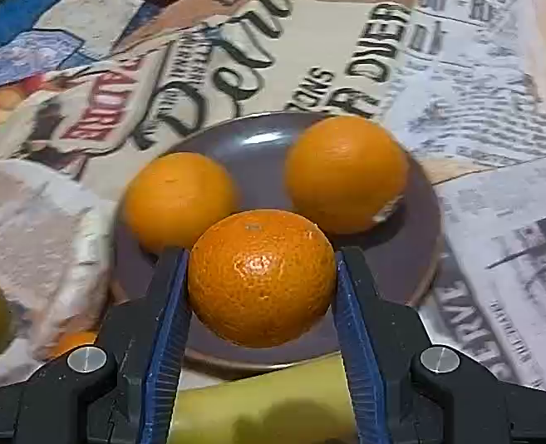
Is it the surface at x=300, y=287 or the surface at x=299, y=346 that's closer to the camera? Answer in a sentence. I'd say the surface at x=300, y=287.
Estimate how far from the lens the surface at x=441, y=285 is. Answer in a sentence. I'd say 27.0 cm.
Is distance camera to the surface at x=411, y=350 smaller than 6 cm? True or false? false
What depth would a depth sensor at the camera report for the surface at x=410, y=75? Tell me briefly. Looks like 44.1 cm.
Report the point-to-point distance between the surface at x=300, y=287 and the surface at x=225, y=387. Tell me briefly. Around 11.4 cm, point to point.
